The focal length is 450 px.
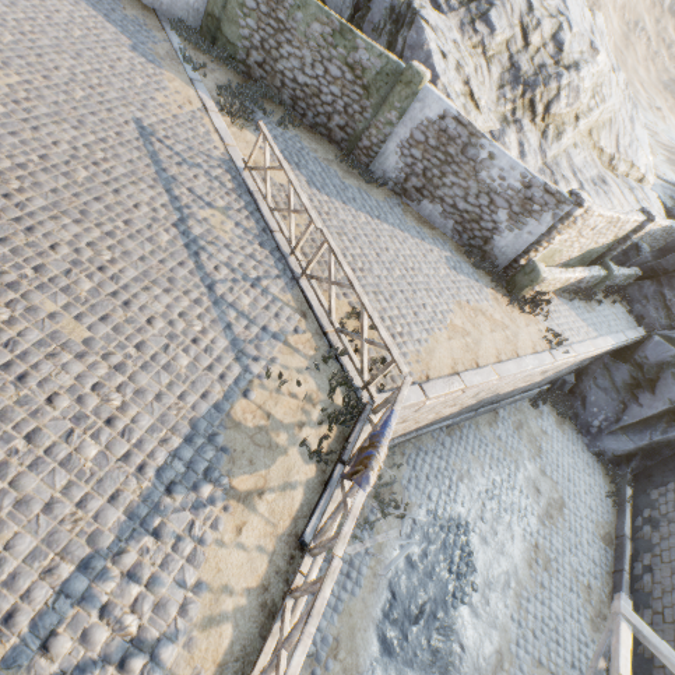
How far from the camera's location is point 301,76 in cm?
1391

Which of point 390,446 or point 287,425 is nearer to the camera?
point 287,425

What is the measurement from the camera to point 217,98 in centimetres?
1272

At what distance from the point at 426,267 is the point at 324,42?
7.28 m

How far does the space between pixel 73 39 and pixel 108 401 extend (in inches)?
400

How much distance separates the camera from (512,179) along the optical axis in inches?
534

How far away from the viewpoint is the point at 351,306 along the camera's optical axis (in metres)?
10.3

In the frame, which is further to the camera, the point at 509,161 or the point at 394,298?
the point at 509,161

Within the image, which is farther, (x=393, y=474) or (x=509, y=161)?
(x=509, y=161)

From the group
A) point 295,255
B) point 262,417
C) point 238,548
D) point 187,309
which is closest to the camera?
point 238,548

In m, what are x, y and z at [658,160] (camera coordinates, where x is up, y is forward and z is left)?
(28.58, 76.26, -51.48)

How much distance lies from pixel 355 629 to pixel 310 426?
195 inches

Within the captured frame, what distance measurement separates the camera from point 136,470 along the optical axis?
19.0 ft

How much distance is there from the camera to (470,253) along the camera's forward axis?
14804mm

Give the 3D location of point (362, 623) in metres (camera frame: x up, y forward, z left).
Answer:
(-6.11, 9.57, -0.50)

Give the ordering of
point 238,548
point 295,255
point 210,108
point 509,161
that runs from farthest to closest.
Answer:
point 509,161 → point 210,108 → point 295,255 → point 238,548

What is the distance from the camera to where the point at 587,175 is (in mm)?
19406

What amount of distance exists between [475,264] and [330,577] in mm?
11852

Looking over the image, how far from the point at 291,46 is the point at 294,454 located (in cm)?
1247

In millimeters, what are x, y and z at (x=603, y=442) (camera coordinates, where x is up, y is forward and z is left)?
(-4059, 18037, -10153)

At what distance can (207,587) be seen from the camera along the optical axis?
5461mm

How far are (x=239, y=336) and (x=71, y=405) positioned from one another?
119 inches

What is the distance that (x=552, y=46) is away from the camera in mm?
19589
